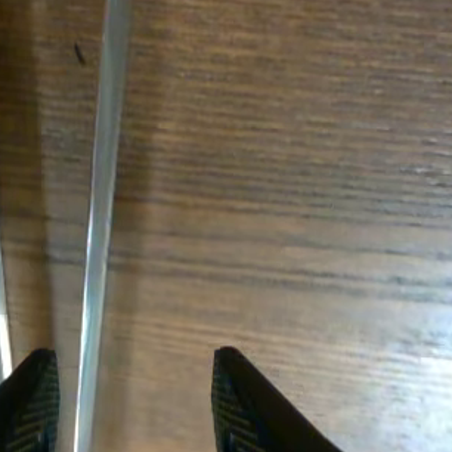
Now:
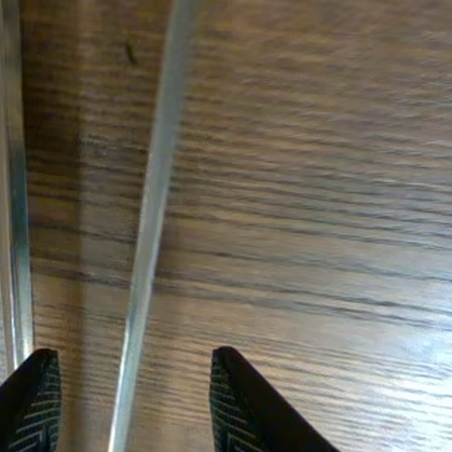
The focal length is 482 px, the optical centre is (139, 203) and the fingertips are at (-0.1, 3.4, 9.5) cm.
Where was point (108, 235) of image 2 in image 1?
[70, 220]
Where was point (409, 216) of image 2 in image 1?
[342, 194]
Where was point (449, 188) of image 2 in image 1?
[375, 166]
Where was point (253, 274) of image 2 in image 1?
[201, 251]
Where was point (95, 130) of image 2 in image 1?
[52, 124]
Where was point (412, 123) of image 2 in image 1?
[335, 108]
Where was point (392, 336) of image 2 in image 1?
[338, 305]
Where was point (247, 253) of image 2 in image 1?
[194, 232]
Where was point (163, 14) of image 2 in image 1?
[105, 18]
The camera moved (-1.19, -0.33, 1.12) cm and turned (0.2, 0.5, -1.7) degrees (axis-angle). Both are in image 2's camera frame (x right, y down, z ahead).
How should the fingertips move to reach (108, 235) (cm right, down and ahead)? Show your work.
Match in image 1: (70, 220)
Lens distortion: small
Corrected for the turn = (70, 220) rotated by (-0.2, -0.5, 1.7) degrees = (65, 220)
Shift in x = 65 - 108 = -43 px
Pixels from centre = 65 - 139 = -74 px
Depth = (focal length × move right - pixels from centre × move ahead) / shift = (482 × (-1.19) - (-74) × 1.12) / (-43) = (-573.58 - (-82.88)) / (-43) = -490.7 / (-43) = 11.4 cm
Right of the camera = (x - centre x) × depth / focal length = (108 - 139) × 11.4 / 482 = -0.7 cm
Down from the camera = (y - centre y) × depth / focal length = (235 - 203) × 11.4 / 482 = 0.8 cm
From the fingertips = (right, down, depth) - fingertips = (-0.7, 0.8, 11.4) - (-0.1, 3.4, 9.5) = (-0.6, -2.6, 1.9) cm
Between the fingers? no
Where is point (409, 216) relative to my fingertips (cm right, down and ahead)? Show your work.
Match in image 1: (342, 194)
Lens distortion: small
Corrected for the turn = (342, 194) rotated by (-0.2, -0.5, 1.7) degrees = (337, 202)
Shift in x = 337 - 409 = -72 px
Pixels from centre = 337 - 139 = 198 px
Depth = (focal length × move right - pixels from centre × move ahead) / shift = (482 × (-1.19) - 198 × 1.12) / (-72) = (-573.58 - 221.76) / (-72) = -795.34 / (-72) = 11.0 cm
Right of the camera = (x - centre x) × depth / focal length = (409 - 139) × 11.0 / 482 = 6.2 cm
Down from the camera = (y - centre y) × depth / focal length = (216 - 203) × 11.0 / 482 = 0.3 cm
From the fingertips = (right, down, depth) - fingertips = (6.2, 0.3, 11.0) - (-0.1, 3.4, 9.5) = (6.3, -3.1, 1.5) cm
Between the fingers? no
